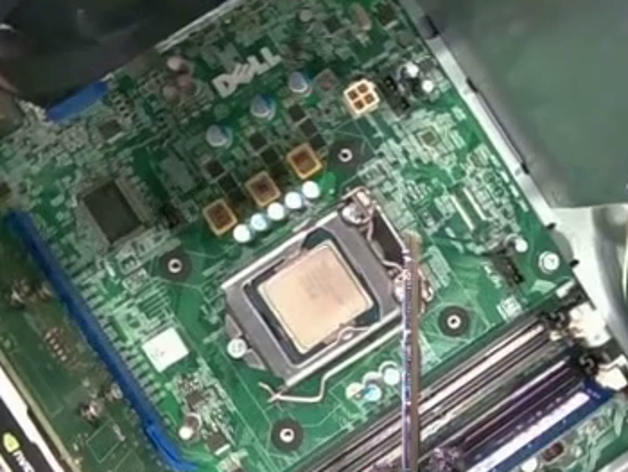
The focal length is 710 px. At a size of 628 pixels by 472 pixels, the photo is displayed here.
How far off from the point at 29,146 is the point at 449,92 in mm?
157

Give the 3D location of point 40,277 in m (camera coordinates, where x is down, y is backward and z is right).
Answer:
(0.014, -0.250, -0.093)

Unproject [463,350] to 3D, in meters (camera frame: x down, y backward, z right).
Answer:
(0.043, -0.267, 0.057)

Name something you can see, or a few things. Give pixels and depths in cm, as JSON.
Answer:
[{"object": "bluish stick", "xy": [532, 428], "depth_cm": 25.0}, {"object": "motherboard", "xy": [65, 162], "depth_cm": 26.6}, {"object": "CPU socket", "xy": [316, 298], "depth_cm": 26.1}]

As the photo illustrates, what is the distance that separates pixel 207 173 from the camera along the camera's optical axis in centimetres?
26.7

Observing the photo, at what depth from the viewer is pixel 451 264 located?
0.878 ft

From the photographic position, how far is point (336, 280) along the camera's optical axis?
261 millimetres

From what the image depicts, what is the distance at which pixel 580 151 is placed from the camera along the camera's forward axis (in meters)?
0.221

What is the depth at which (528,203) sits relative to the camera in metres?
0.268

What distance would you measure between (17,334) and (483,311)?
0.525 feet

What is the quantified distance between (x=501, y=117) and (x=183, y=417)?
0.165 m

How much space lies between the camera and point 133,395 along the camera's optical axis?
0.835 feet

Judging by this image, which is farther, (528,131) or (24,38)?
(528,131)

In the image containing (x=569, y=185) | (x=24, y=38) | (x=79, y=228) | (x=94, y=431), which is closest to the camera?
(x=24, y=38)

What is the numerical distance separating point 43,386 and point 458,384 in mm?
143

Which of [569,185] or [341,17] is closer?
[569,185]

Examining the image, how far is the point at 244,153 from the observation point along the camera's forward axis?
0.875 feet

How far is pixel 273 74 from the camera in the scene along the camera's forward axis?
267 millimetres
